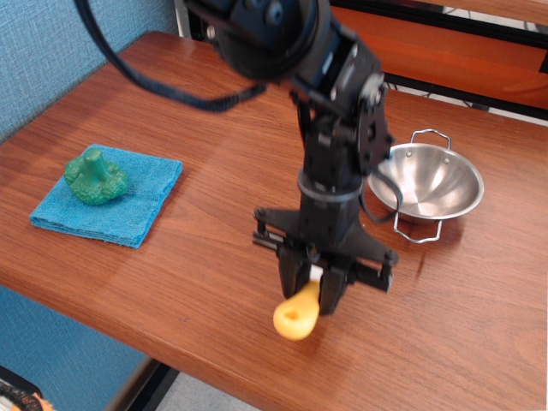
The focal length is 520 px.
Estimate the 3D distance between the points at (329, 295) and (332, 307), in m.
0.012
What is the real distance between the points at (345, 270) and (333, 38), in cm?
16.4
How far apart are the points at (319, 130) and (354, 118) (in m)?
0.034
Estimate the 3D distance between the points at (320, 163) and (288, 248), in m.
0.078
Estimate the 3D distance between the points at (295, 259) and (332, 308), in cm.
4.7
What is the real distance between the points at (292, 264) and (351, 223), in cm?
4.9
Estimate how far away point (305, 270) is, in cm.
38.4
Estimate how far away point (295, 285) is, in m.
0.373
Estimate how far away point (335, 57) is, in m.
0.242
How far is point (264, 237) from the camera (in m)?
0.370
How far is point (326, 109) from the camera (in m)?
0.249
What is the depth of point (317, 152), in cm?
30.1
